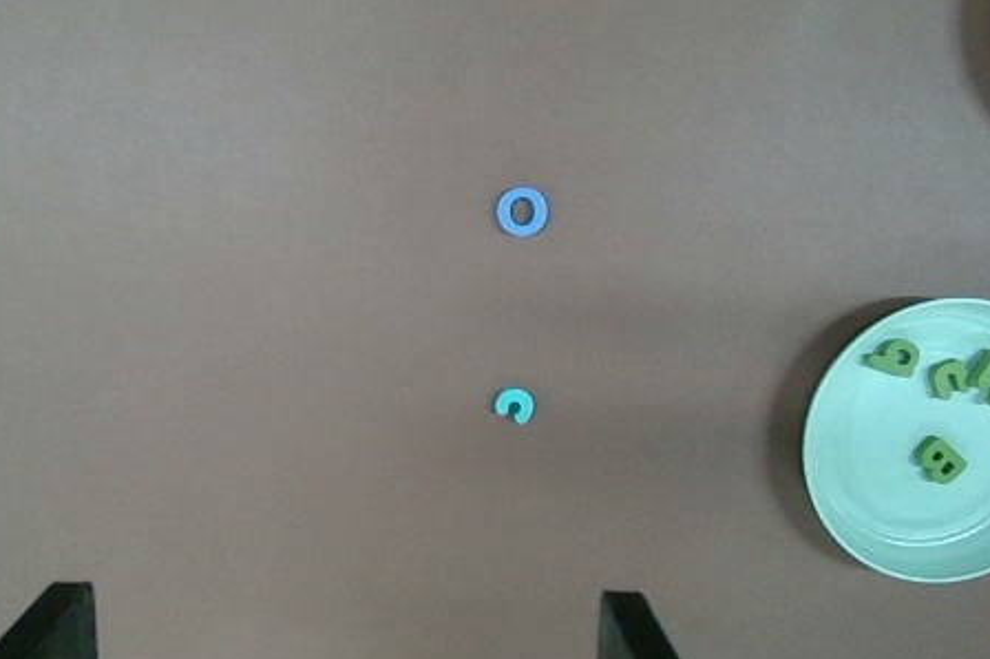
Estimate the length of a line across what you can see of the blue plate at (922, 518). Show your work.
Real size ≈ 19.7 cm
Edges: (948, 299), (948, 580)
Apparent size = 580 - 299 = 281 px
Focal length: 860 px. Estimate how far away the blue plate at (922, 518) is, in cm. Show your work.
Distance = focal length × real size / apparent size = 860 × 19.7 / 281 = 60.3 cm
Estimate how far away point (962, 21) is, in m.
0.567
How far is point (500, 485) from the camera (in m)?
0.599
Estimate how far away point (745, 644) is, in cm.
61.8
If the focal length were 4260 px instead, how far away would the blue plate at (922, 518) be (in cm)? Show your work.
Distance = focal length × real size / apparent size = 4260 × 19.7 / 281 = 298.7 cm
